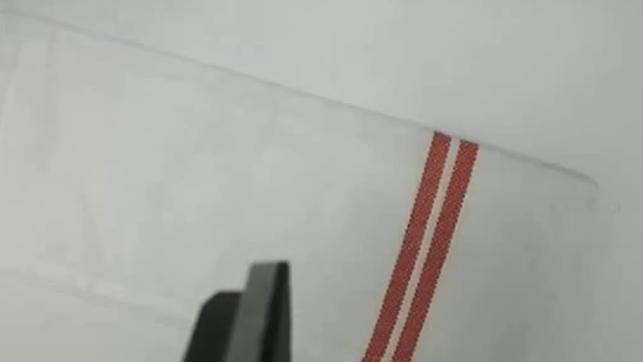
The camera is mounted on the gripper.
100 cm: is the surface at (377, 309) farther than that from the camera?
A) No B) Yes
A) No
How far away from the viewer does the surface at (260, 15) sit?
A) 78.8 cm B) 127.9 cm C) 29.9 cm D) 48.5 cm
D) 48.5 cm
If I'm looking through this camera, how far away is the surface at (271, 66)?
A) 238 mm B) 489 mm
B) 489 mm
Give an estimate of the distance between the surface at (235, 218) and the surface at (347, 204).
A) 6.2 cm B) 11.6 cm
A) 6.2 cm
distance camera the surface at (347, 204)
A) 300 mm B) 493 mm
B) 493 mm
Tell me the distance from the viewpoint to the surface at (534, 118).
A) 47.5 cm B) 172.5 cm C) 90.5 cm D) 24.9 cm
A) 47.5 cm
